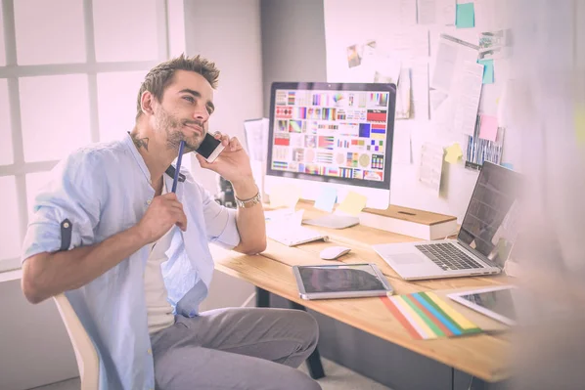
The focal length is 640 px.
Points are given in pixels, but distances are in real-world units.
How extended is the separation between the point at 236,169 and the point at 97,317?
67cm

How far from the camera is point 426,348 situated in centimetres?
134

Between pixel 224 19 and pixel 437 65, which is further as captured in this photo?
pixel 224 19

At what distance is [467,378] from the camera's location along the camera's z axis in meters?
2.26

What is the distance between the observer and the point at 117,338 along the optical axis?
63.5 inches

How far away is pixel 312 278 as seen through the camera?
1.76 m

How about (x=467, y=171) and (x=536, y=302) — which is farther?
(x=467, y=171)

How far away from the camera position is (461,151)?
88.3 inches

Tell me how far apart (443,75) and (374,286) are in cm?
95

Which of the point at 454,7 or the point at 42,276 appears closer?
the point at 42,276

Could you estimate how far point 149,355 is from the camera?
5.32 feet

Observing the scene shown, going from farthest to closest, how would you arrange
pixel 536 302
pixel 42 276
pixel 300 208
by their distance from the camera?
pixel 300 208 > pixel 42 276 > pixel 536 302

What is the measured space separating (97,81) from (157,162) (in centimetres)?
111

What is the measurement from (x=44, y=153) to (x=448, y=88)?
1626 mm

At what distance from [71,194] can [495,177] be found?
1147 millimetres

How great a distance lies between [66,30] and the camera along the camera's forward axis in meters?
2.64

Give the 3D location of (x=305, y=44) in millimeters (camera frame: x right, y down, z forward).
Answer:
(58, -666, 2836)

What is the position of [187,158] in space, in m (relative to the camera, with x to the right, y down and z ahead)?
(-0.48, -0.16, 2.92)

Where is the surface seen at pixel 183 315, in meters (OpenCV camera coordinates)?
(-0.32, 0.35, 1.87)

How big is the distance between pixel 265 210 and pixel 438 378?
0.91m

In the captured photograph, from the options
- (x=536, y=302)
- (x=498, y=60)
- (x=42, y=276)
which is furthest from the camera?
(x=498, y=60)

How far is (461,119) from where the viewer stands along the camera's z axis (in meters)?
2.23

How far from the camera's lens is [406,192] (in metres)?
2.47
